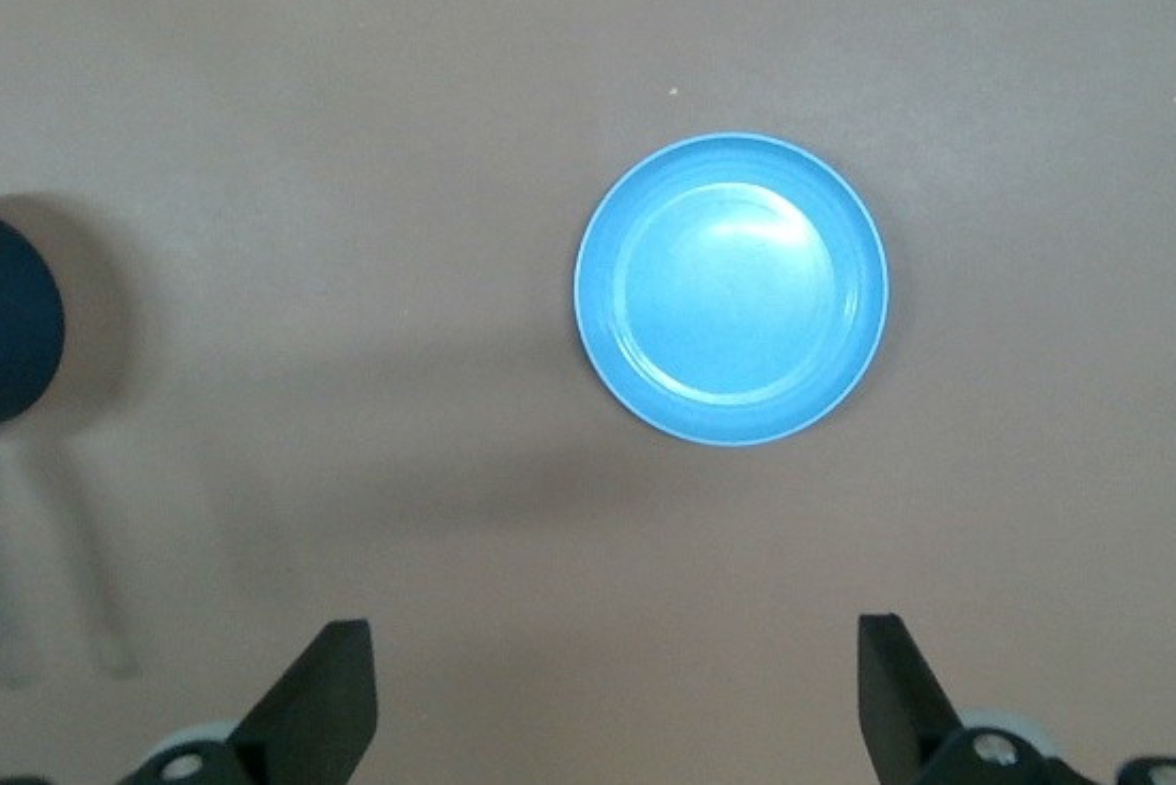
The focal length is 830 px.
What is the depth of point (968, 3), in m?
0.511
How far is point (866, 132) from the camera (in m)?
0.524
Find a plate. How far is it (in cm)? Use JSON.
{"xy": [732, 286], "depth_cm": 53.3}
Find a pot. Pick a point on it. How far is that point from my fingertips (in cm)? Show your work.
Where the fingertips would meet: pixel (616, 630), depth ≈ 16.4 cm
Pot: pixel (18, 330), depth ≈ 53.2 cm
Ahead = object depth - fingertip depth = 53.2 - 16.4 = 36.8 cm
Right of the fingertips ≈ -41.5 cm
Down from the fingertips ≈ -6.0 cm
Straight-line distance = √(ahead² + right² + down²) = √(36.8² + (-41.5)² + (-6.0)²) = 55.8 cm
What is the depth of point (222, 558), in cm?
58.5
